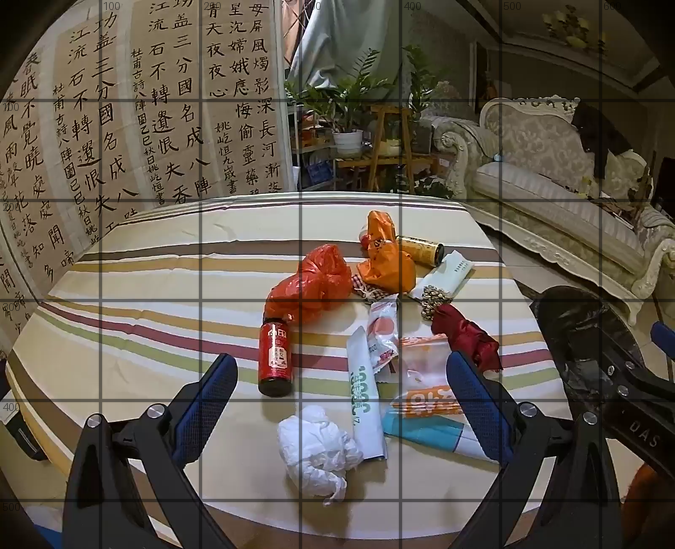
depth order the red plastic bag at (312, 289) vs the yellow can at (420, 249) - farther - the yellow can
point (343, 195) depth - 16.9 in
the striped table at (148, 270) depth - 11.1 in
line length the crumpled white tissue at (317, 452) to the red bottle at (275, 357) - 2.9 in
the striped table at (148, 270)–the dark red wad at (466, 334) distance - 14.7 in
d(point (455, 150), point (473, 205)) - 14.7 in
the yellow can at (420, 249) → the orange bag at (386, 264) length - 2.6 in
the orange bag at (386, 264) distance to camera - 8.2 in
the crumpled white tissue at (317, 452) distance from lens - 4.1 in
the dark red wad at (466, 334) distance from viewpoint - 6.3 in
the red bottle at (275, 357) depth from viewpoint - 6.4 in
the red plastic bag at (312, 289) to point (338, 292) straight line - 1.1 in
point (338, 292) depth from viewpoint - 8.3 in
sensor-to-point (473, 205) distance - 57.3 in
